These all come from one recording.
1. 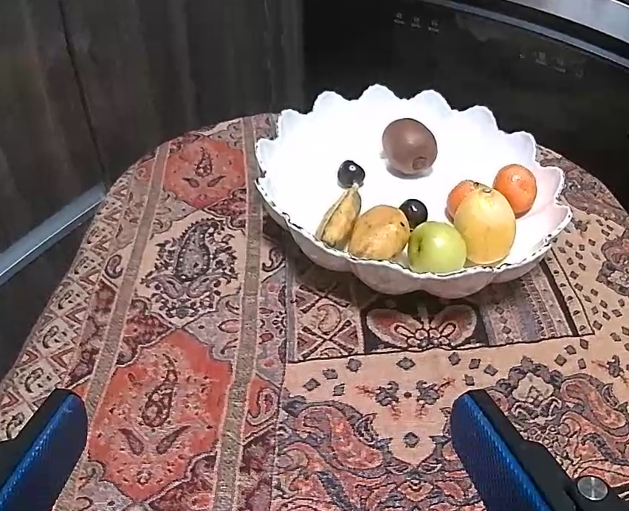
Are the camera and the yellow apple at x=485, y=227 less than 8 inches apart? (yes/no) no
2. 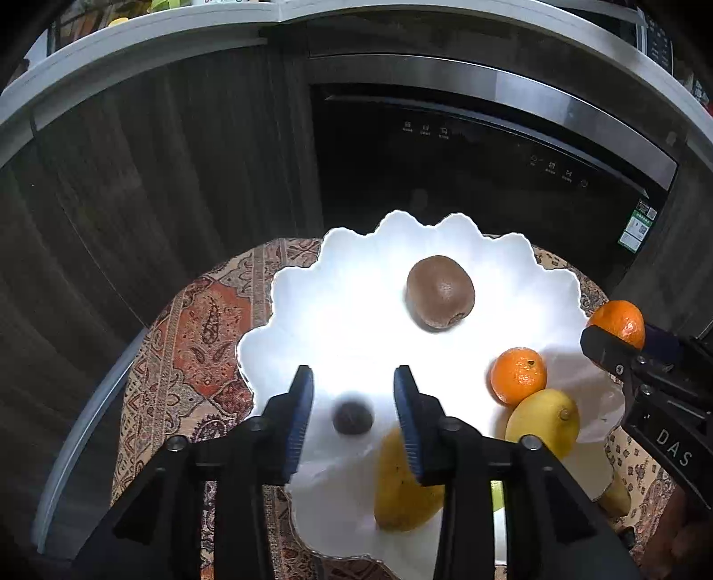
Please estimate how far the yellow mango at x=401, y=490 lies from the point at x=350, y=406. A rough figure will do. From the yellow mango at x=401, y=490 to the point at x=350, y=406 it is 3 inches.
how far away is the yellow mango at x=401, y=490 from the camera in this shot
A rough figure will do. Relative to the camera, the yellow mango at x=401, y=490 sits at a depth of 5 inches.
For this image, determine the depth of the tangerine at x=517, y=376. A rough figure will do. Relative to the camera, the tangerine at x=517, y=376 sits at a depth of 7 inches.
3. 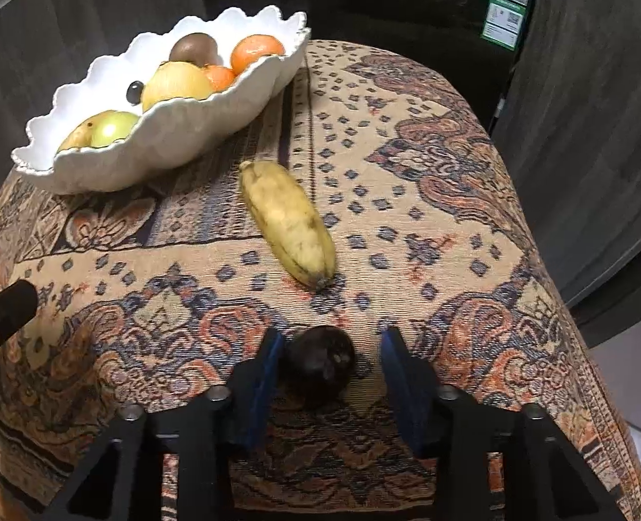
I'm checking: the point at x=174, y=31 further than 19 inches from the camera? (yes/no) no
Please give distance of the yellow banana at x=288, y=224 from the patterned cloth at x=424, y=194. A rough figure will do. The segment joining the yellow banana at x=288, y=224 and the patterned cloth at x=424, y=194 has a length of 3 inches.
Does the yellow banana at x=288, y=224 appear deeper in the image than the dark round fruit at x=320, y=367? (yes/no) yes
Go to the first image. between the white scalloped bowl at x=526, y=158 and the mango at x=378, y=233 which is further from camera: Of the white scalloped bowl at x=526, y=158 and the mango at x=378, y=233, the more remote from the camera is the white scalloped bowl.
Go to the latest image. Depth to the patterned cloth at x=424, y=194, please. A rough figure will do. The patterned cloth at x=424, y=194 lies at roughly 7 inches from the camera.
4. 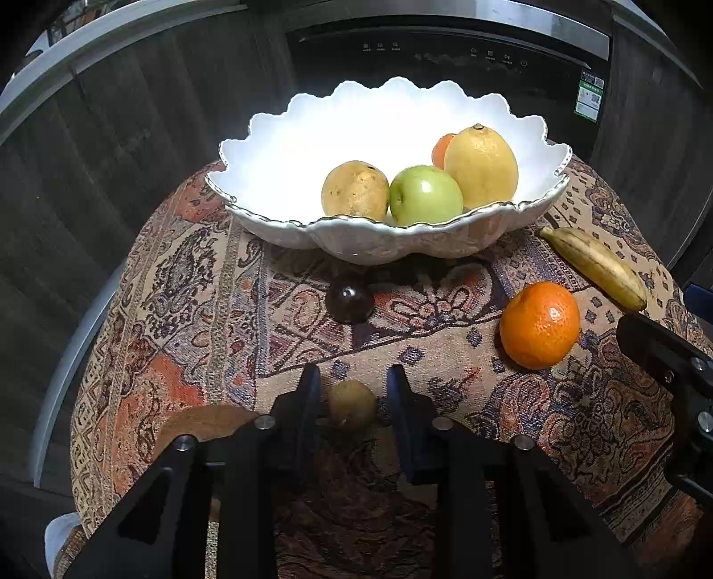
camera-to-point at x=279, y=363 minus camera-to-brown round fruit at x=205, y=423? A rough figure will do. Depth-wise, the point at x=279, y=363 exceeds the brown round fruit at x=205, y=423 by 2 inches.
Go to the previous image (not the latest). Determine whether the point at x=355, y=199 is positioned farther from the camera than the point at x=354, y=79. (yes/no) no
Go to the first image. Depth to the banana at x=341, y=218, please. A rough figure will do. The scene depth at the banana at x=341, y=218 is 15 inches.
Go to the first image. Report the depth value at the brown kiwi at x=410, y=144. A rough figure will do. The camera is separated from the brown kiwi at x=410, y=144 by 17 inches.
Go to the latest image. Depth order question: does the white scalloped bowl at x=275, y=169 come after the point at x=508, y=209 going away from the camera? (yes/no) yes
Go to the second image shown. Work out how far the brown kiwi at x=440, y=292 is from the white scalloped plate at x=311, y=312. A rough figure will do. From the brown kiwi at x=440, y=292 to the white scalloped plate at x=311, y=312 it is 4 inches.
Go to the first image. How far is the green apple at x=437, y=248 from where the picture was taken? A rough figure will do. The estimated depth of the green apple at x=437, y=248 from the camera is 13 inches.
